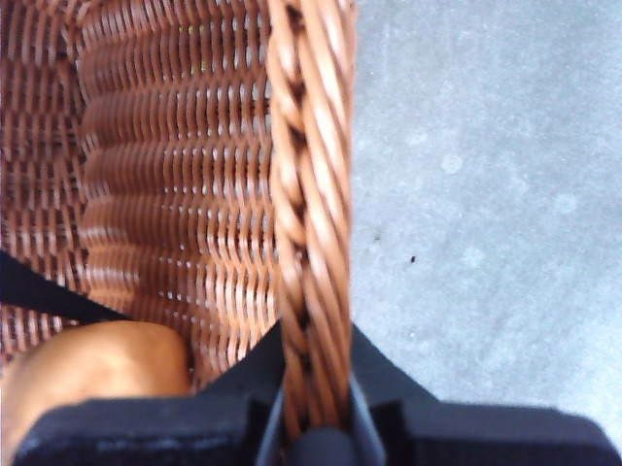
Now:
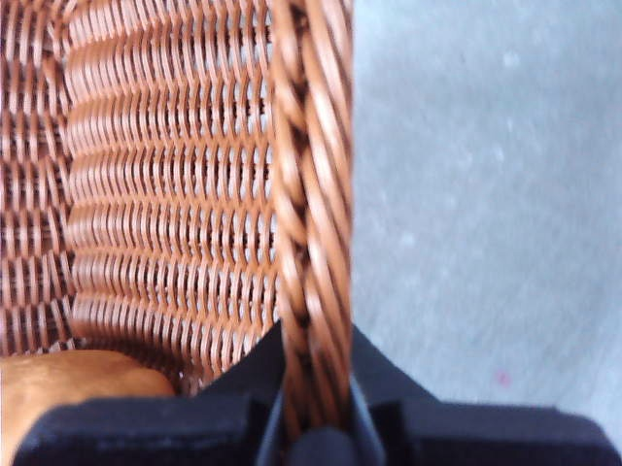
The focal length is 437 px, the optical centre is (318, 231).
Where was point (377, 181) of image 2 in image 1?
[520, 104]
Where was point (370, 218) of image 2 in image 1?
[505, 168]
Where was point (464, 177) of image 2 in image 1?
out of view
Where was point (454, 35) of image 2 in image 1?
out of view
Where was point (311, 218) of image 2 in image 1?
moved
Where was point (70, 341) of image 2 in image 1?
hidden
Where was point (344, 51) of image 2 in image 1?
moved
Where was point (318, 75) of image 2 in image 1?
moved
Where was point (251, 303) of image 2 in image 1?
moved
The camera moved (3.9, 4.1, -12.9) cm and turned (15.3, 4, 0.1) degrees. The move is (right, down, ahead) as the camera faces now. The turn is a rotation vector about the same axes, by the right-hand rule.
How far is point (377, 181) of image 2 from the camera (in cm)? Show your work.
In image 1: (520, 104)
Lens distortion: small
With the camera's turn undone = (520, 104) rotated by (-15.3, -4, -0.1) degrees = (477, 226)
Shift in x = 477 − 377 = 100 px
Pixels from centre = 477 − 318 = 159 px
Depth = (focal length × move right − pixels from centre × move ahead) ÷ shift = (437 × 3.9 − 159 × (-12.9)) ÷ 100 = (1704.3 − (-2051.1)) ÷ 100 = 3755.4 ÷ 100 = 37.6 cm
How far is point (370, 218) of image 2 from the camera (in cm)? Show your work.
In image 1: (505, 168)
Lens distortion: small
With the camera's turn undone = (505, 168) rotated by (-15.3, -4, -0.1) degrees = (469, 285)
Shift in x = 469 − 370 = 99 px
Pixels from centre = 469 − 318 = 151 px
Depth = (focal length × move right − pixels from centre × move ahead) ÷ shift = (437 × 3.9 − 151 × (-12.9)) ÷ 99 = (1704.3 − (-1947.9)) ÷ 99 = 3652.2 ÷ 99 = 36.9 cm
